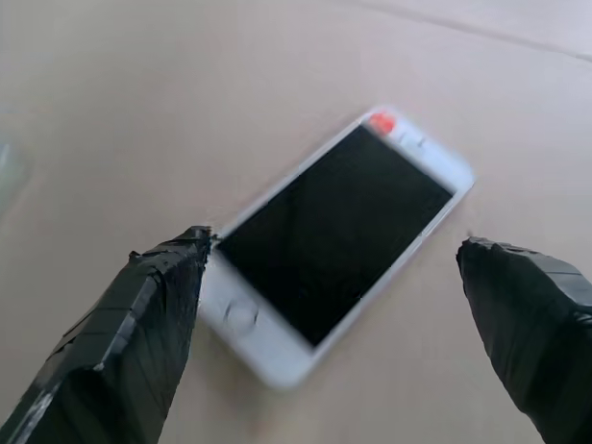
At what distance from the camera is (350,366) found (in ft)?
0.397

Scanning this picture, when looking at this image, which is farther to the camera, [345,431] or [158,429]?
[345,431]

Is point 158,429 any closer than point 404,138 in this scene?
Yes

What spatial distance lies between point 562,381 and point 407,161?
4.44 inches

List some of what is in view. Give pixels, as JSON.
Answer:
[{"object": "white smartphone", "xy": [337, 231]}]

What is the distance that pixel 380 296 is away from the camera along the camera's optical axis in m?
0.133

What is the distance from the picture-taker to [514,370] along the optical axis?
7.5 centimetres

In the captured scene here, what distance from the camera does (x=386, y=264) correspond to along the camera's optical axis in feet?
0.457

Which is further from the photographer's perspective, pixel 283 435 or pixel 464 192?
pixel 464 192

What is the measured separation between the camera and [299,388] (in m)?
0.117

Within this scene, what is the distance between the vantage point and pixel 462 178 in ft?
0.530

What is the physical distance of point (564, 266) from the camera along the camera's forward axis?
2.81 inches

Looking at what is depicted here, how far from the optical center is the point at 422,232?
148mm

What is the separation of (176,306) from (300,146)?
0.105 metres

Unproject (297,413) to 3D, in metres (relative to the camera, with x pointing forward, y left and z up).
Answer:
(0.114, 0.000, -0.058)

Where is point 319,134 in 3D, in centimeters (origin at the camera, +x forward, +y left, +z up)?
(17.0, -1.1, 3.9)

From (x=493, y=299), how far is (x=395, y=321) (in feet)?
0.161

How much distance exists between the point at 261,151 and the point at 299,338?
0.264ft
